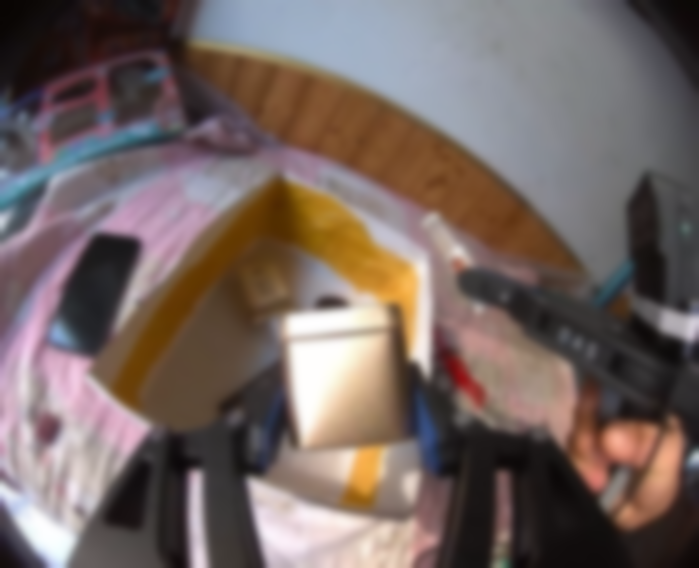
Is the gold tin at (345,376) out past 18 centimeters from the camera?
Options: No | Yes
No
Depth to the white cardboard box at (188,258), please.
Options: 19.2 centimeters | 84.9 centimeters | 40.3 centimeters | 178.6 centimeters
19.2 centimeters
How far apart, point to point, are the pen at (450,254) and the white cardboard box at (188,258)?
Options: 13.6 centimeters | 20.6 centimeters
20.6 centimeters
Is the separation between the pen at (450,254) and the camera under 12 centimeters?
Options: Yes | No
No
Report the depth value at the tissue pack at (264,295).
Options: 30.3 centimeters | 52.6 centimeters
30.3 centimeters
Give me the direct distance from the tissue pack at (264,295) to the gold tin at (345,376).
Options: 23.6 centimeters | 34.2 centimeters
23.6 centimeters
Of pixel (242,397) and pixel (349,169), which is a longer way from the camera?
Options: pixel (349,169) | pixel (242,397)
pixel (349,169)
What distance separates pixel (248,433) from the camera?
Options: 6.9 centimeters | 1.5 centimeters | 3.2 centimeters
6.9 centimeters
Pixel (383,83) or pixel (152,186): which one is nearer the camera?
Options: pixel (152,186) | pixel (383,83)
pixel (152,186)
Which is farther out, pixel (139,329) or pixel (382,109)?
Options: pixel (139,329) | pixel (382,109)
pixel (382,109)
